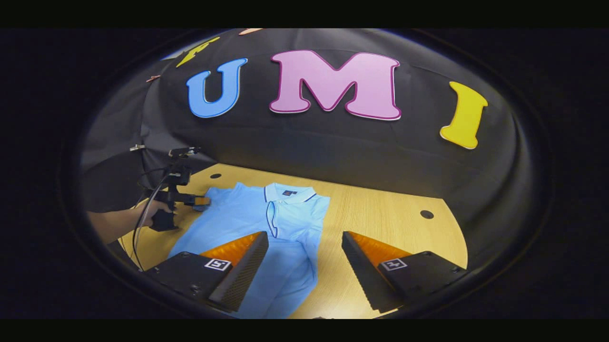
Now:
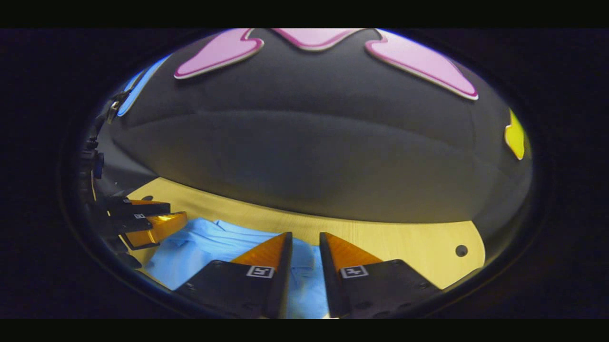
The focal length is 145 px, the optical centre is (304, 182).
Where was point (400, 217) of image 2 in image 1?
[376, 184]
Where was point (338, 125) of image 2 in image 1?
[330, 134]
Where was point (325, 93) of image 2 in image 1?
[324, 123]
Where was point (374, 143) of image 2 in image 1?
[345, 140]
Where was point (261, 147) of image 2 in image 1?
[300, 142]
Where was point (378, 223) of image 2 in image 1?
[362, 188]
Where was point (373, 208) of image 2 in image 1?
[355, 175]
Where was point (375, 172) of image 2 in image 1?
[349, 153]
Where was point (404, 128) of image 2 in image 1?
[357, 133]
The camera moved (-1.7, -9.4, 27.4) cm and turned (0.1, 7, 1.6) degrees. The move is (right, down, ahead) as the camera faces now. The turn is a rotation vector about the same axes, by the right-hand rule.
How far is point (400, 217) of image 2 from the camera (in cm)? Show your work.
In image 1: (376, 184)
Lens distortion: too large to triangulate
Depth by eye ≈ 28.2 cm
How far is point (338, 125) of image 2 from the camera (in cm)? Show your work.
In image 1: (330, 134)
Lens distortion: too large to triangulate
Depth by eye ≈ 15.0 cm
